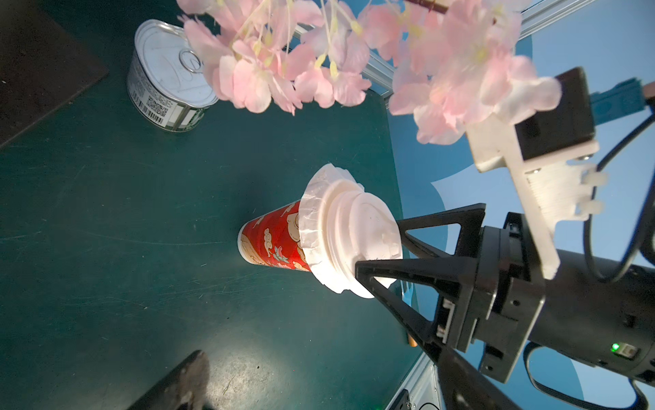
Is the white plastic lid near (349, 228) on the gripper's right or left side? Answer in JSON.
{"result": "right"}

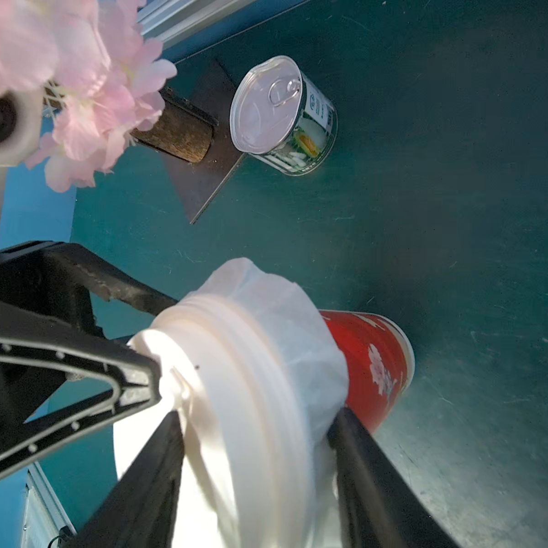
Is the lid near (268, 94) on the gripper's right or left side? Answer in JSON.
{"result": "right"}

